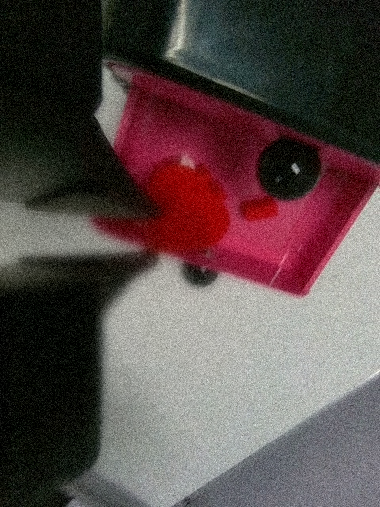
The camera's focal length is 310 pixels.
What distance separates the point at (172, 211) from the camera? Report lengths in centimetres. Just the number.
20.4
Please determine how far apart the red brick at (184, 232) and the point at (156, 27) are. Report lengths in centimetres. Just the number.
7.4
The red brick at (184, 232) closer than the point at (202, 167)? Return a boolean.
true
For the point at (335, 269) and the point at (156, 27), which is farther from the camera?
point at (335, 269)
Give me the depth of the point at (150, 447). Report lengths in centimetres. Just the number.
42.0
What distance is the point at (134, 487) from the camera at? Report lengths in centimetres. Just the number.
44.6
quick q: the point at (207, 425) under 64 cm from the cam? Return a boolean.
true
